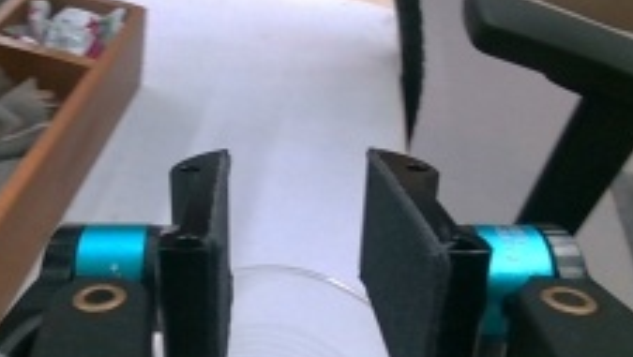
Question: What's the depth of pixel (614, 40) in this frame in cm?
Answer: 49.7 centimeters

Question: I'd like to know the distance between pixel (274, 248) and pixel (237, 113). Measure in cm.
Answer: 10.7 centimeters

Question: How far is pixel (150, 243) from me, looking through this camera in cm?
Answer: 8.5 centimeters

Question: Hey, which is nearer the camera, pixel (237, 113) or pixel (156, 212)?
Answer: Pixel (156, 212)

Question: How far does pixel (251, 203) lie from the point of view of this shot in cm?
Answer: 31.4 centimeters

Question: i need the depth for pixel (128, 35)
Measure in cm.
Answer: 31.2 centimeters

